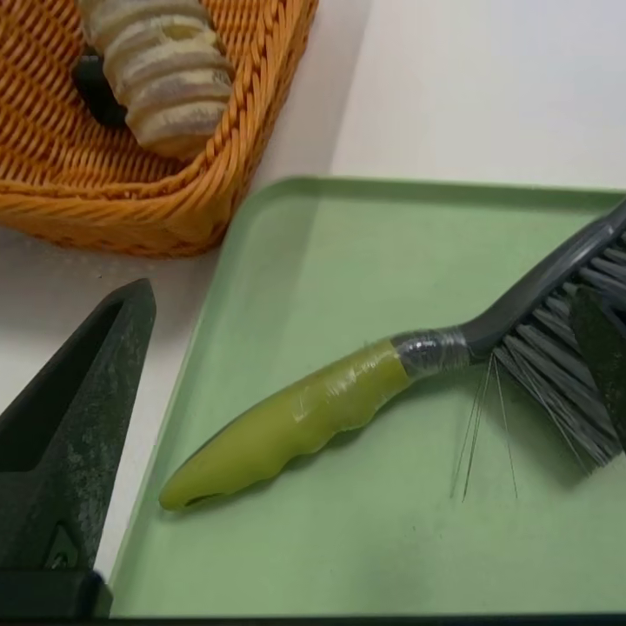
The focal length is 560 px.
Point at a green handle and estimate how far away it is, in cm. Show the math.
Location: (329, 402)
Endpoints: (159, 499), (401, 363)
Size in pixels = √((401 - 159)² + (499 - 363)²) = 278 px
Actual size ≈ 11.6 cm
Depth = focal length × actual size / size in pixels = 560 × 11.6 / 278 = 23.4 cm
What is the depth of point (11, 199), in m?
0.234
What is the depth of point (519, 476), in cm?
22.8
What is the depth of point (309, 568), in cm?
22.8
